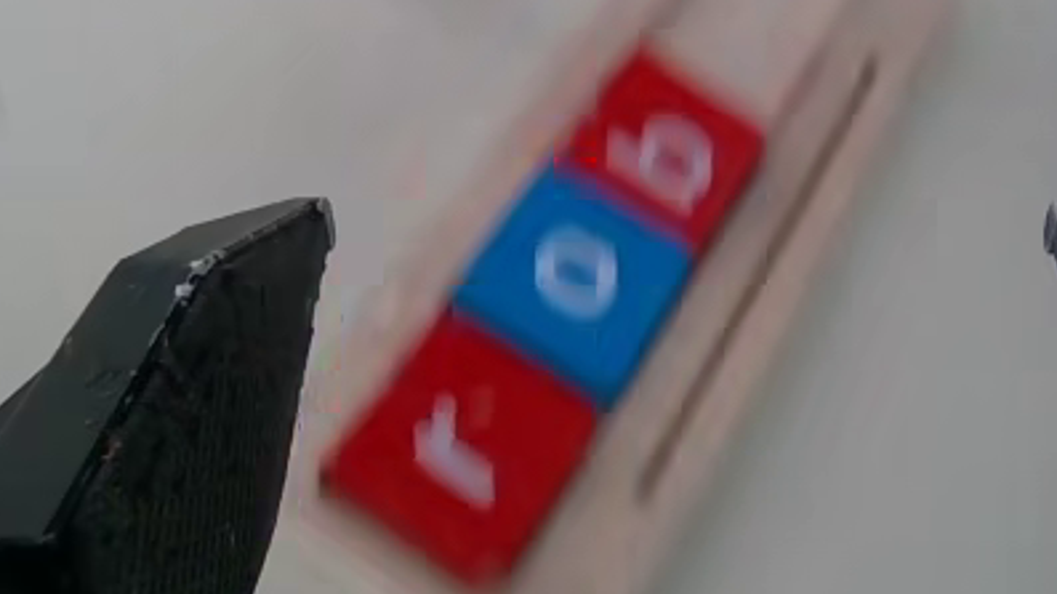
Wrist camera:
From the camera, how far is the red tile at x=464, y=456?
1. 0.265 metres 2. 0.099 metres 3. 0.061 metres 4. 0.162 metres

4

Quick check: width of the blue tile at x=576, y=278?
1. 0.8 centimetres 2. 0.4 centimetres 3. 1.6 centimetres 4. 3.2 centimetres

4

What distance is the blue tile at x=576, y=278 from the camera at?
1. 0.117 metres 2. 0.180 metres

2

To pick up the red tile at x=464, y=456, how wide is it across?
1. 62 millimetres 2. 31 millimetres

2

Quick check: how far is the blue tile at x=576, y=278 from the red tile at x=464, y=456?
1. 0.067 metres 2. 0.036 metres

2

